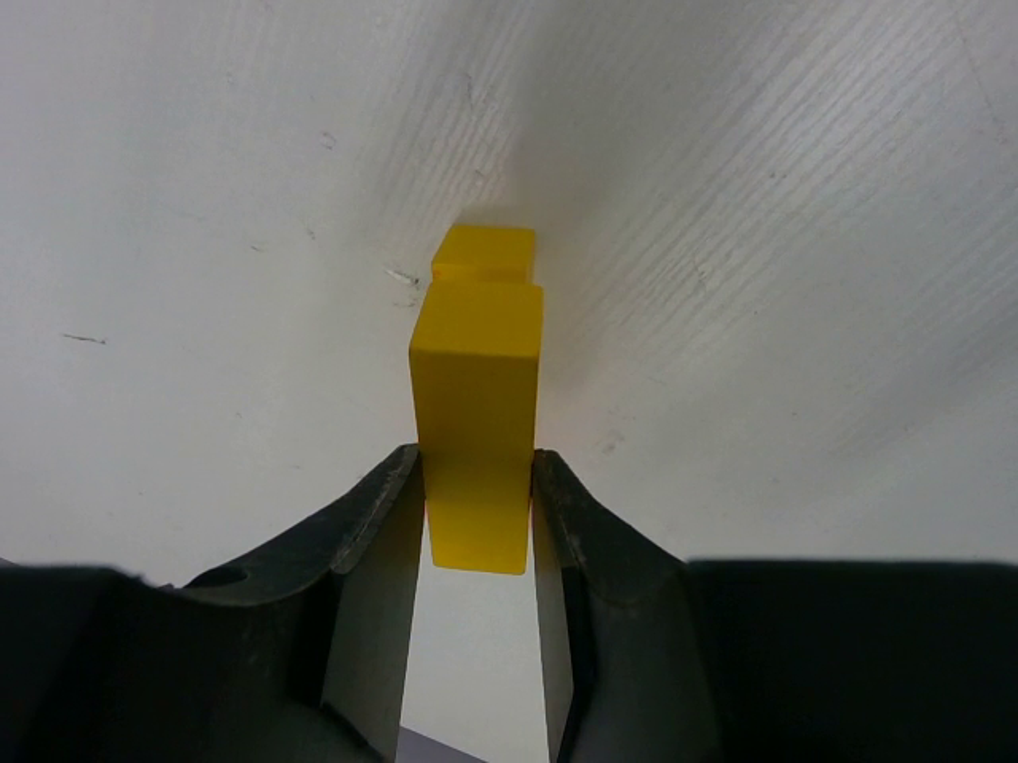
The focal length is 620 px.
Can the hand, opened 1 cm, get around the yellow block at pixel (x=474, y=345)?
no
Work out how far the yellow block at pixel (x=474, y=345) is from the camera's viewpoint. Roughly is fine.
around 5 in
